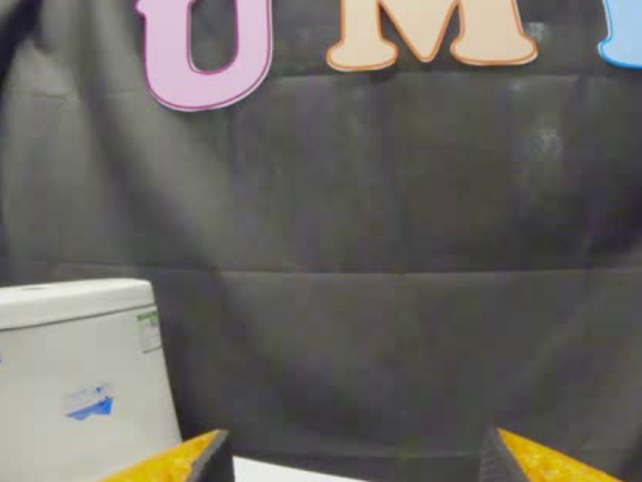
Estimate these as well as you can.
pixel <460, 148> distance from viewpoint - 0.77 metres
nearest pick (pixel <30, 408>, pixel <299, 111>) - pixel <30, 408>
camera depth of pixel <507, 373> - 0.80 metres
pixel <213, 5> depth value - 0.82 metres
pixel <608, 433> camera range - 0.75 metres
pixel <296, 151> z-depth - 0.83 metres
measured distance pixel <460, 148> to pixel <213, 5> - 0.53 metres
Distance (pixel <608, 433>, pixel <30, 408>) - 0.92 metres
